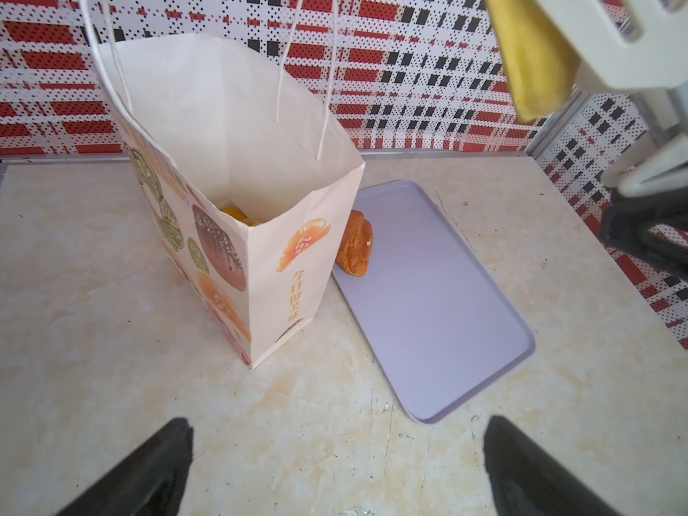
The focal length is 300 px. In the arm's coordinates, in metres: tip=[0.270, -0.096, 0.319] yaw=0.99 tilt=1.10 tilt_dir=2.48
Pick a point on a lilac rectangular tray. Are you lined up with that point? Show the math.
Lilac rectangular tray: pixel (443, 328)
Spot straight below the gripper: (287, 483)
Gap right in the picture ≈ 0.228 m
Gap up in the picture ≈ 0.189 m
Picture right, in the arm's axes = (cos(yaw), sin(yaw)) = (cos(0.99), sin(0.99)) = (0.549, 0.836)
Picture up, in the arm's axes = (-sin(yaw), cos(yaw)) = (-0.836, 0.549)
Move = gap right · picture right + gap up · picture up = 0.228 · (0.549, 0.836) + 0.189 · (-0.836, 0.549) = (-0.033, 0.294) m
Target = tip + move = (0.270, -0.096) + (-0.033, 0.294) = (0.237, 0.198) m
Length of the move = √((-0.033)² + 0.294²) = 0.296 m
Lined up (within 0.02 m)? 0.296 ≥ 0.02, so no
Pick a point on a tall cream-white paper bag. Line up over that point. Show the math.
Tall cream-white paper bag: pixel (213, 155)
Spot straight below the gripper: (287, 483)
Gap right in the picture ≈ -0.129 m
Gap up in the picture ≈ 0.316 m
Picture right, in the arm's axes = (cos(yaw), sin(yaw)) = (cos(0.99), sin(0.99)) = (0.549, 0.836)
Picture up, in the arm's axes = (-sin(yaw), cos(yaw)) = (-0.836, 0.549)
Move = gap right · picture right + gap up · picture up = -0.129 · (0.549, 0.836) + 0.316 · (-0.836, 0.549) = (-0.335, 0.066) m
Target = tip + move = (0.270, -0.096) + (-0.335, 0.066) = (-0.065, -0.030) m
Length of the move = √((-0.335)² + 0.066²) = 0.341 m
Lined up before the move (within 0.02 m)? 0.341 ≥ 0.02, so no
